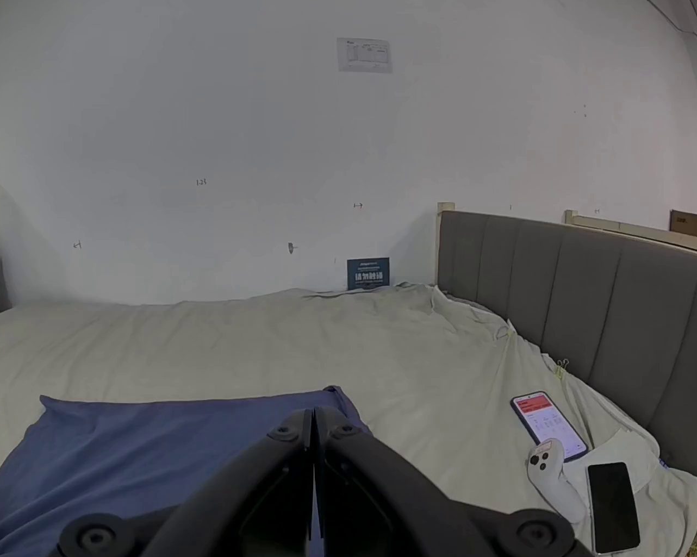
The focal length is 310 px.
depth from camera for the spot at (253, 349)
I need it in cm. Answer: 71.5
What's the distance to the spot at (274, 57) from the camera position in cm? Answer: 98.6
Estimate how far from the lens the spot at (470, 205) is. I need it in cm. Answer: 127.3
